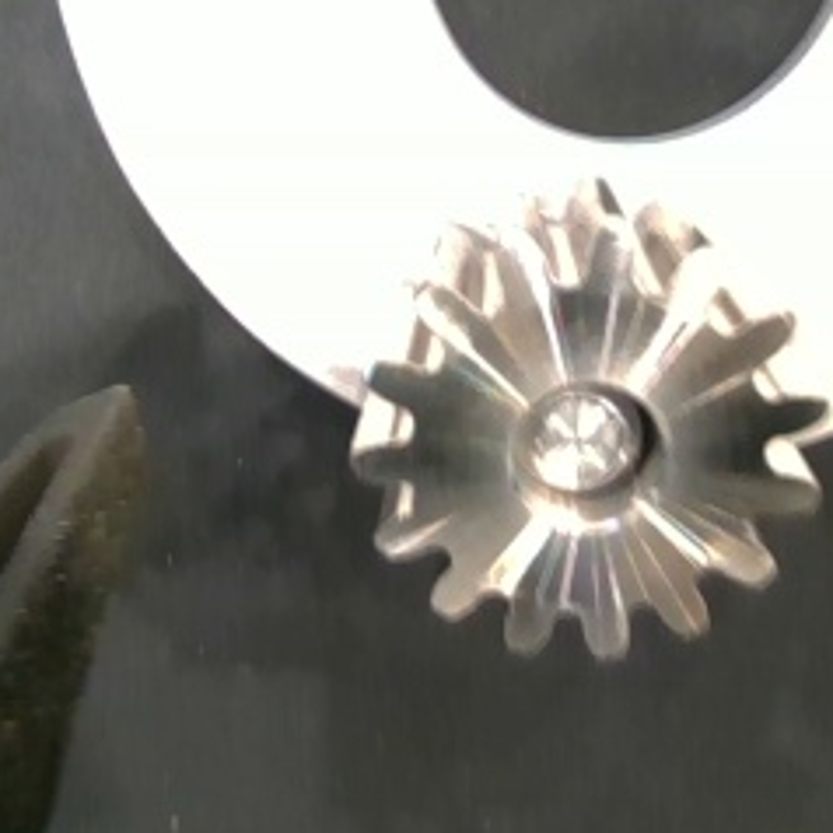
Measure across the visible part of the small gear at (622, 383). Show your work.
Actual size ≈ 4.3 cm
Edge pixels: (509, 599), (700, 237)
Apparent size = √((700 - 509)² + (599 - 237)²) = 409 px
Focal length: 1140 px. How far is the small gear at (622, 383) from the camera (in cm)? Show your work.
Depth = focal length × actual size / apparent size = 1140 × 4.3 / 409 = 12.0 cm
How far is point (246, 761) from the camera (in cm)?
18.9
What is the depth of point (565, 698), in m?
0.180
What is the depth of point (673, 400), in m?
0.111
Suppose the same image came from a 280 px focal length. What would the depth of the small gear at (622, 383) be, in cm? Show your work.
Depth = focal length × actual size / apparent size = 280 × 4.3 / 409 = 2.9 cm
